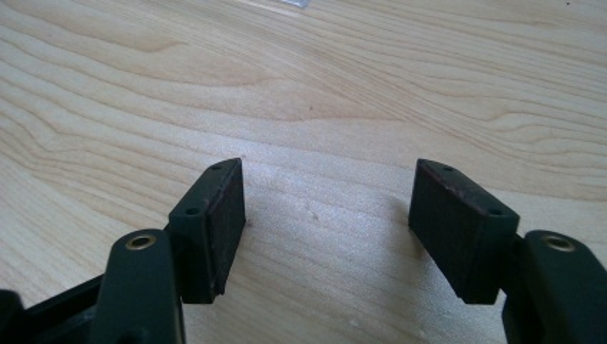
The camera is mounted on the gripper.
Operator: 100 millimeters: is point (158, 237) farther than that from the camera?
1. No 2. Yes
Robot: 1
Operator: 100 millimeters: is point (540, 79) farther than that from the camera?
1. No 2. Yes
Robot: 2
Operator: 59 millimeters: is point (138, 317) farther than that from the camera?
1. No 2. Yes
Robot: 1
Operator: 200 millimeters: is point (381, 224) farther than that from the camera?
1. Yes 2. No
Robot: 2
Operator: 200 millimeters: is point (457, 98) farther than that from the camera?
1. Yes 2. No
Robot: 2
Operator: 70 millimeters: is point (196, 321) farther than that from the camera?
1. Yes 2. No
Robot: 1
